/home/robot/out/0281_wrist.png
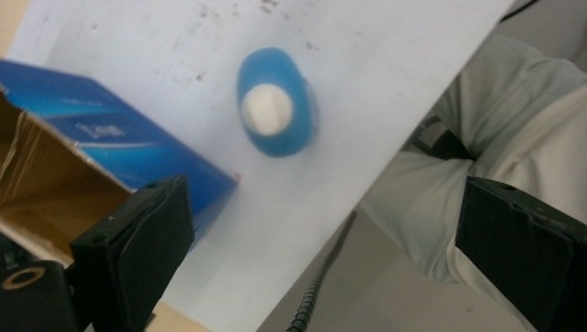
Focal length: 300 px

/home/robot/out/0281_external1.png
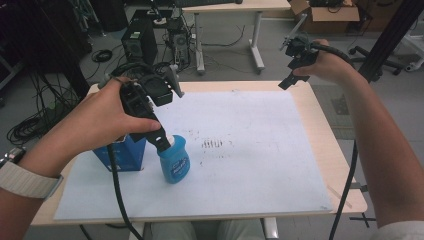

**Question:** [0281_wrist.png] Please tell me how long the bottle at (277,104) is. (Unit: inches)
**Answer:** It comes to about 3.2 inches.

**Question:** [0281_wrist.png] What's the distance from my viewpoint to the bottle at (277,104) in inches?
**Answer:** The bottle at (277,104) sits about 7.3 inches away.

